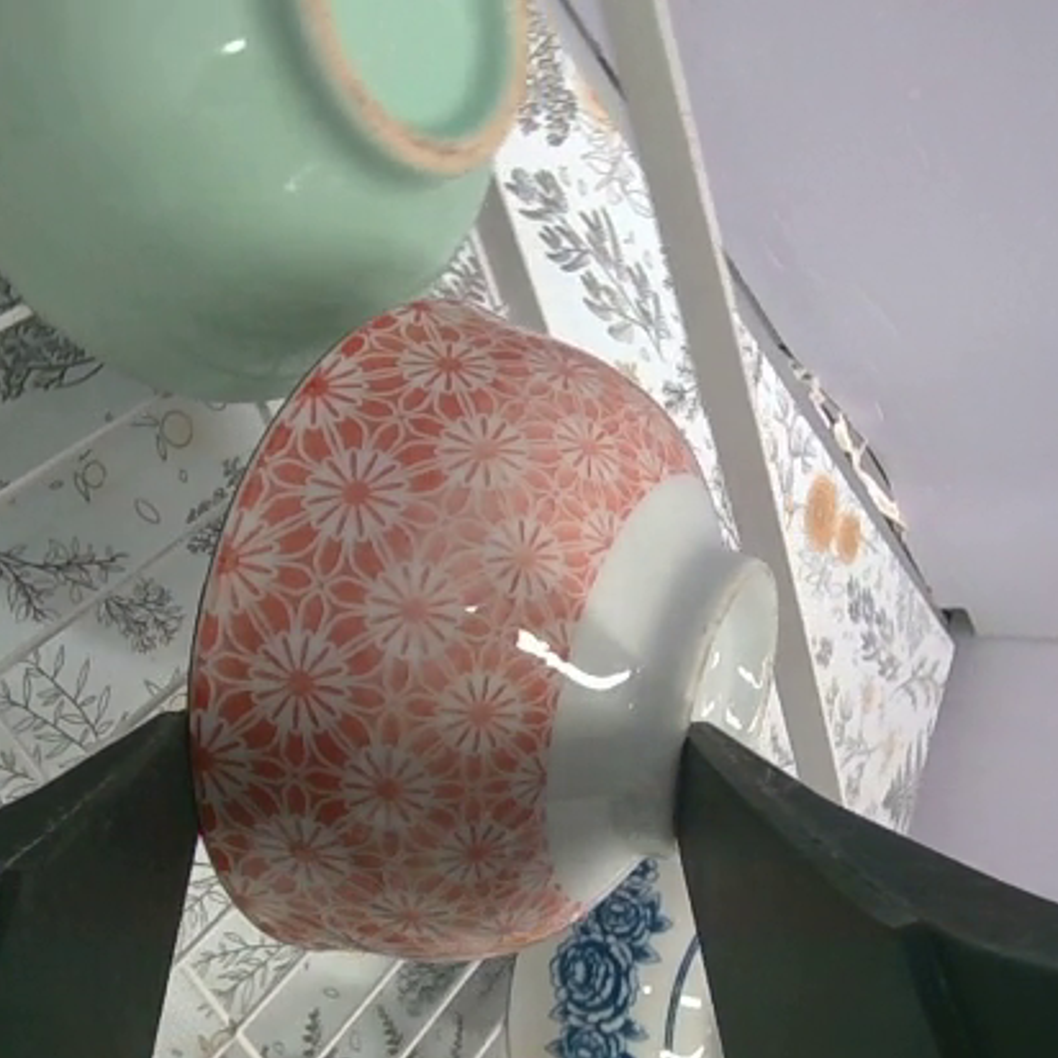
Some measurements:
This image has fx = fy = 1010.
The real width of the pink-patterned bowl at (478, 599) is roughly seven centimetres.
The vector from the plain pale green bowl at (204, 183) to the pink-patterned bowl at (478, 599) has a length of eight centimetres.
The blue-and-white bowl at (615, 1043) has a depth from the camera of twenty-nine centimetres.
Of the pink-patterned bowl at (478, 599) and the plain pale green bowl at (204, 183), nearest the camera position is the pink-patterned bowl.
